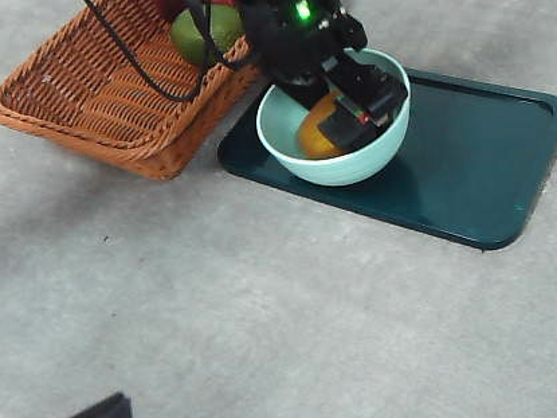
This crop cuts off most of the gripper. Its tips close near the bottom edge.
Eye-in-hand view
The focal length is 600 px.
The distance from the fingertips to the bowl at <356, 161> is 33.0cm.
